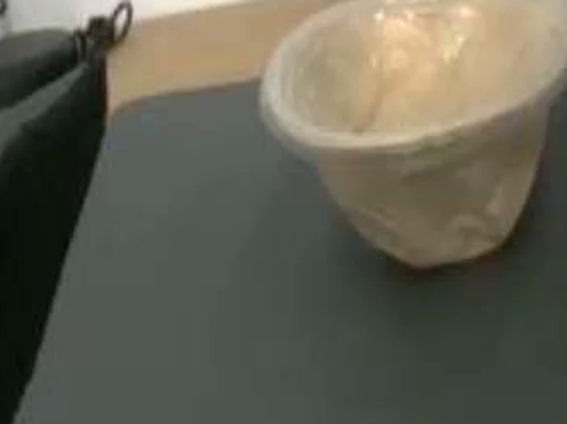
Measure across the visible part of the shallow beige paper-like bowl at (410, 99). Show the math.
True size ≈ 14.0 cm
Edges: (278, 49), (542, 149)
Size in pixels = √((542 - 278)² + (149 - 49)²) = 282 px
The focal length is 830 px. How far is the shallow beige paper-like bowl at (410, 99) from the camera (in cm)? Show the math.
Distance from the camera = focal length × true size / size in pixels = 830 × 14.0 / 282 = 41.2 cm
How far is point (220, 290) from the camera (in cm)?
41.0
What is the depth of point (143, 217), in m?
0.491
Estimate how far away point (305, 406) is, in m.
0.328
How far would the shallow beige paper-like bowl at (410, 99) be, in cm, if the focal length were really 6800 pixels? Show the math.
Distance from the camera = focal length × true size / size in pixels = 6800 × 14.0 / 282 = 337.6 cm
